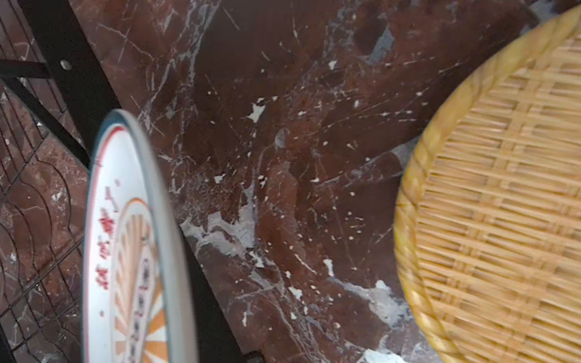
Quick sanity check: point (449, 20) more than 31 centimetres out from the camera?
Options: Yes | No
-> No
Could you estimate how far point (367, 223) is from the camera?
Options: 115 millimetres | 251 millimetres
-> 251 millimetres
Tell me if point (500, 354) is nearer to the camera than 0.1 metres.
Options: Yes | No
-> No
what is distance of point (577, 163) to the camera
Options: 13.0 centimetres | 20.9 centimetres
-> 20.9 centimetres
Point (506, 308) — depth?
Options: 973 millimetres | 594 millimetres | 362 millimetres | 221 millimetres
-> 221 millimetres
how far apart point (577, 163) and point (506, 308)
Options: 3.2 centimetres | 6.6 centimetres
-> 6.6 centimetres
